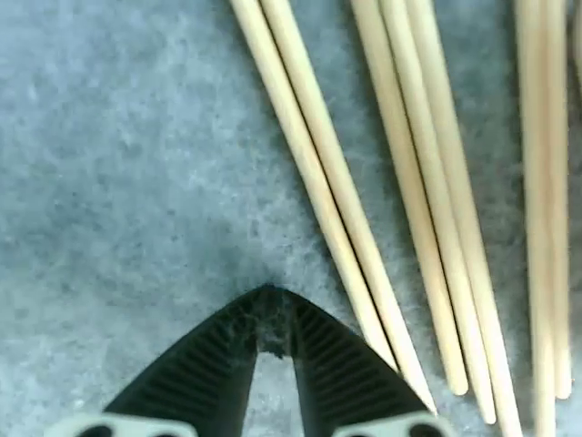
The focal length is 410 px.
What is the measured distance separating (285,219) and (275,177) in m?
0.012

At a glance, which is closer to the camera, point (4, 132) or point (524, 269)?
point (4, 132)

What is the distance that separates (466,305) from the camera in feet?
0.383

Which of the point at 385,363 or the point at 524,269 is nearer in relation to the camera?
the point at 385,363

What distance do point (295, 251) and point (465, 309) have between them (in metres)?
0.051

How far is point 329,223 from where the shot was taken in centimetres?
10.8

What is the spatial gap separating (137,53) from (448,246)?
9.2 cm

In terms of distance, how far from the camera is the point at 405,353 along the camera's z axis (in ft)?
0.392

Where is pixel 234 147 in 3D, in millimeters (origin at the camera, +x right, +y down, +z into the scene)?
(-17, -18, 104)

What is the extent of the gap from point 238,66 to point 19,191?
0.206 ft

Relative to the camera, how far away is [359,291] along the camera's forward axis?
4.46 inches

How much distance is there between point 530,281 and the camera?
0.119m

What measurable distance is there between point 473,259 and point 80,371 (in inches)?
4.53

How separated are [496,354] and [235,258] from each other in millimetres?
82

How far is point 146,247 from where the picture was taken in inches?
4.27

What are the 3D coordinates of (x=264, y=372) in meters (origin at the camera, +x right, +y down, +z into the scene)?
(-0.011, 0.046, 0.122)

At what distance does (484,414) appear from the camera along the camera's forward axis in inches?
5.05

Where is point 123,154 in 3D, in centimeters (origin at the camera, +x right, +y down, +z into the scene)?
(-4.4, -1.6, 10.2)

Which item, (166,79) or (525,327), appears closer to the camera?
(166,79)

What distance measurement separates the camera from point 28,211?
0.104 meters

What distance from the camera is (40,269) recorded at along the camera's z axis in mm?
108
